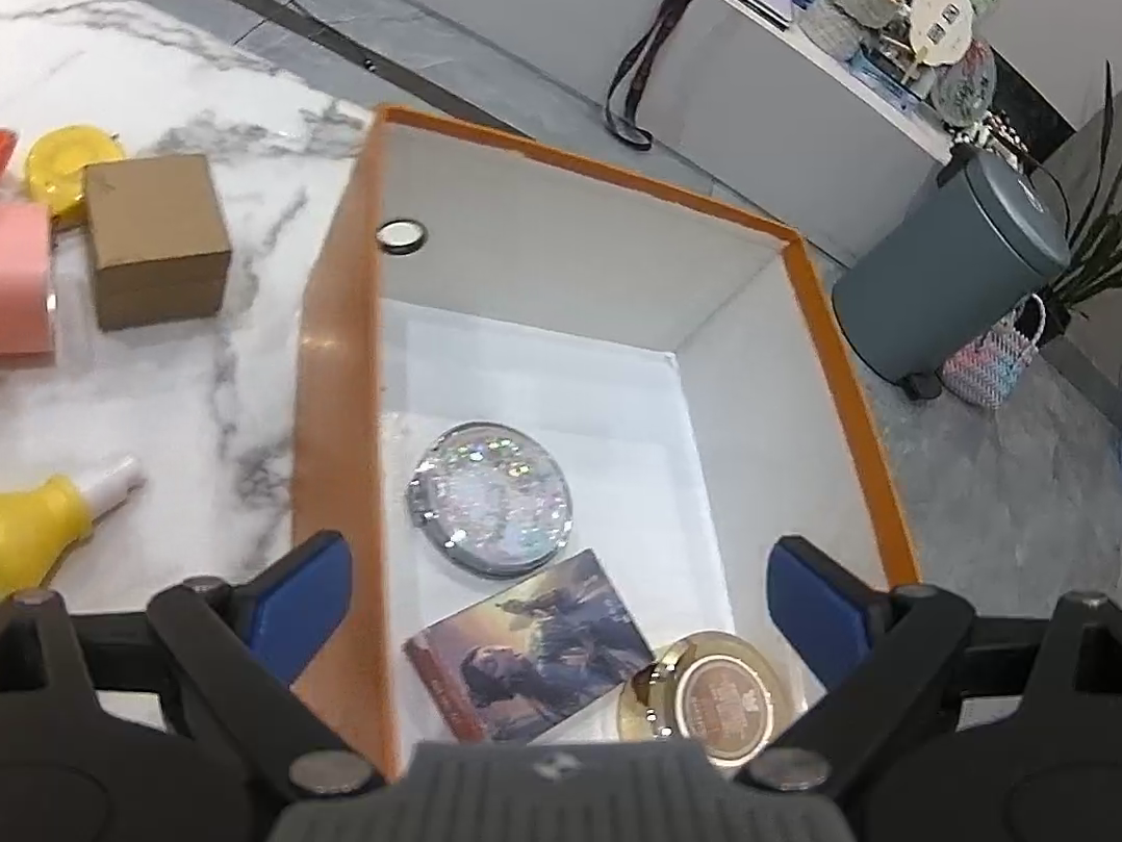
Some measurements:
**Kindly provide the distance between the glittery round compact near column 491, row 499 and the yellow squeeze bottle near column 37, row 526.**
~0.184 meters

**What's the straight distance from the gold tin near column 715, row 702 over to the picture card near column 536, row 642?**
~0.083 meters

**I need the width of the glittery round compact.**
~0.071 meters

